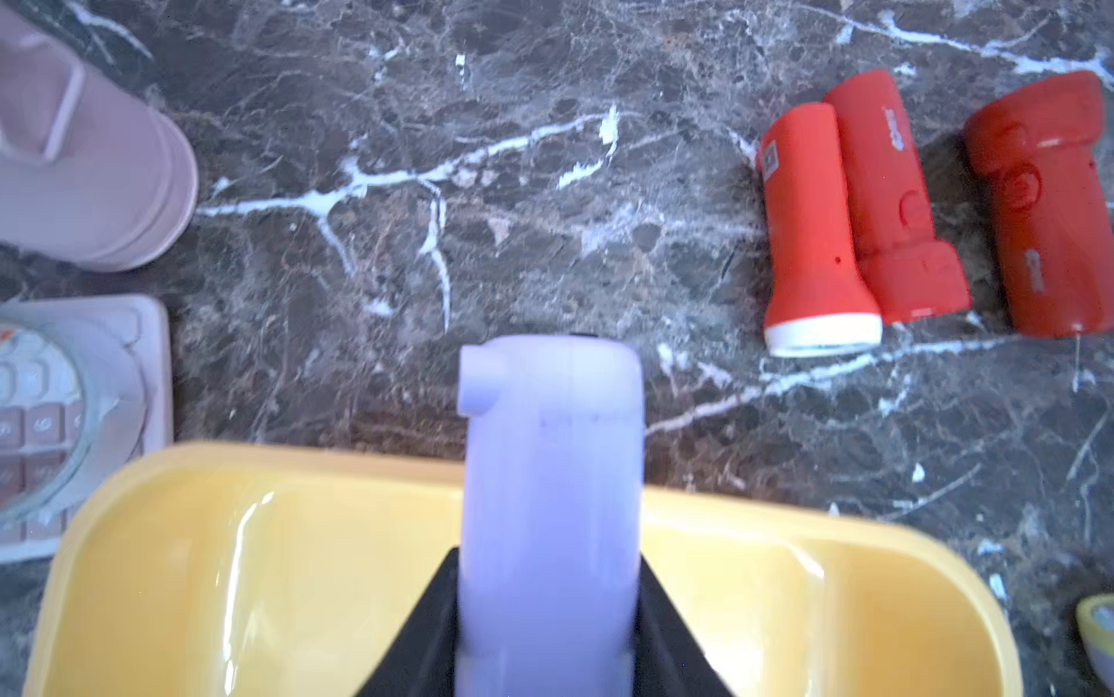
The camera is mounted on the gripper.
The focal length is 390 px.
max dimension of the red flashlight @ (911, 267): 11.9 centimeters
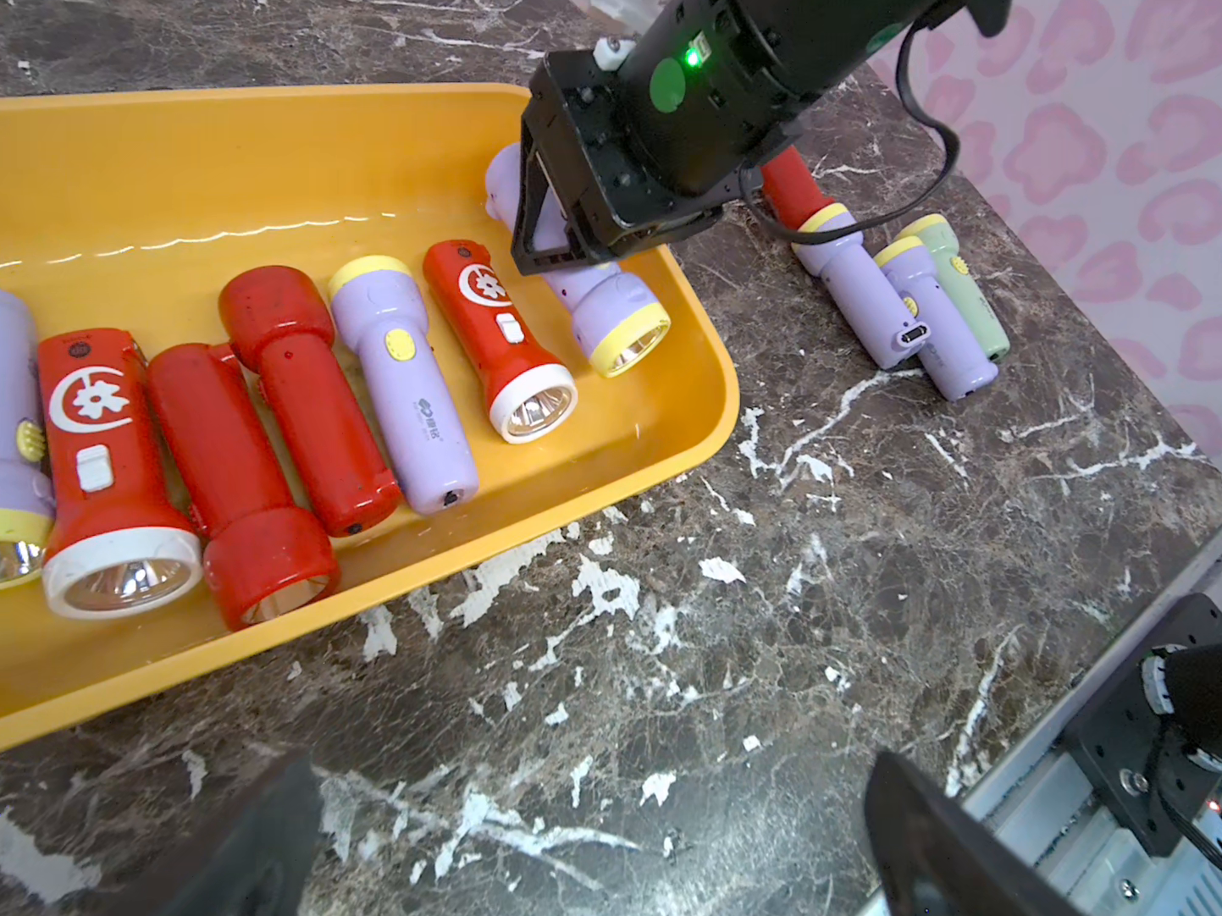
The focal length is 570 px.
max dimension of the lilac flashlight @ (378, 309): 12.3 centimeters
